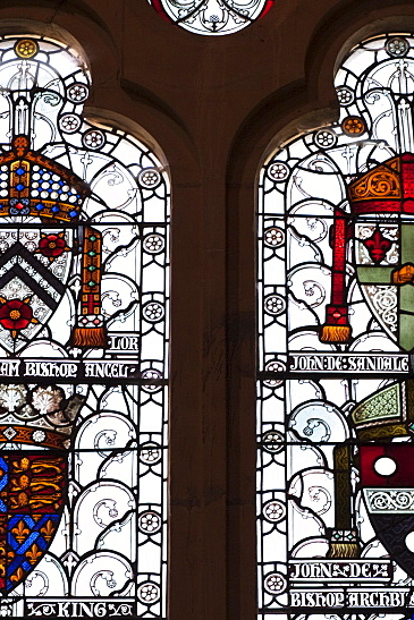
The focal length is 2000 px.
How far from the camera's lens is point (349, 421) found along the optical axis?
280 inches

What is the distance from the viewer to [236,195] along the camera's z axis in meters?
7.37

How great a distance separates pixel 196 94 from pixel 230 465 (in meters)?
1.45

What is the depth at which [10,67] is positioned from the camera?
769cm

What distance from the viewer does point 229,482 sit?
6908 mm

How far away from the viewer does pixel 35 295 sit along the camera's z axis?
727cm

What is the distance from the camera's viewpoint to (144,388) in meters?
7.15

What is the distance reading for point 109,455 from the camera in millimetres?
7039

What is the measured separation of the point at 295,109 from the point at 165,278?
832 millimetres

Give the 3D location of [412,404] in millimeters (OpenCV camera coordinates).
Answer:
(731, 335, 7124)

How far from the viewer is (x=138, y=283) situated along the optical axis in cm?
729

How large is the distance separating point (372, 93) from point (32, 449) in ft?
6.29

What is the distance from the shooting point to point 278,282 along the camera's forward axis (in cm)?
730

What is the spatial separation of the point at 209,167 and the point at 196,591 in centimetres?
160

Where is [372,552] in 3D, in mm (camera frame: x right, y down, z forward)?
(571, 837, 6893)

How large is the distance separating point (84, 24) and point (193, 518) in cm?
202

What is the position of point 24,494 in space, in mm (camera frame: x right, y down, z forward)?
(-636, 644, 6965)

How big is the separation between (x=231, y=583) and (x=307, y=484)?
47 centimetres
